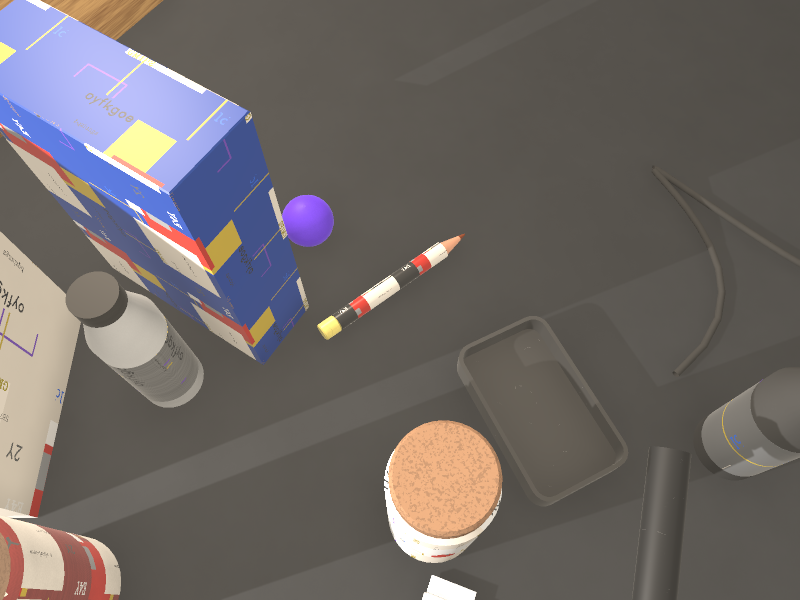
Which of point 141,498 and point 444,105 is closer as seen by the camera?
point 141,498

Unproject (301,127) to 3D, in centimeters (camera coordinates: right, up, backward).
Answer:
(-9.3, 16.2, -60.5)

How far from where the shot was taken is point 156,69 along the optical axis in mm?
331

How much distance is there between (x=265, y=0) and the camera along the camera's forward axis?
681mm

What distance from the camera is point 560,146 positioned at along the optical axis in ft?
1.949

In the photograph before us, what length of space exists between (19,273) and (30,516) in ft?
0.550

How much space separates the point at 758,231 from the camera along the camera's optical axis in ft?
1.815

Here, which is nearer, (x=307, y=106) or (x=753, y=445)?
(x=753, y=445)

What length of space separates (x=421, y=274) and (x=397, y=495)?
24.5cm

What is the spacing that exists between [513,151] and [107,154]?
38.1 cm

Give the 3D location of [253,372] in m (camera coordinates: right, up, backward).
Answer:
(-0.113, -0.056, -0.498)

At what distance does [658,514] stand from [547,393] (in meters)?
0.156

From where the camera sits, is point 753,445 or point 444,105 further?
point 444,105

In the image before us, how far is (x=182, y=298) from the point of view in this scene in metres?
0.473

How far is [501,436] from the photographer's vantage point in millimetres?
454

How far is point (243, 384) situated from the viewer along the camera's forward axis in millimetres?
494

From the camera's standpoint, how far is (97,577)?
0.394m
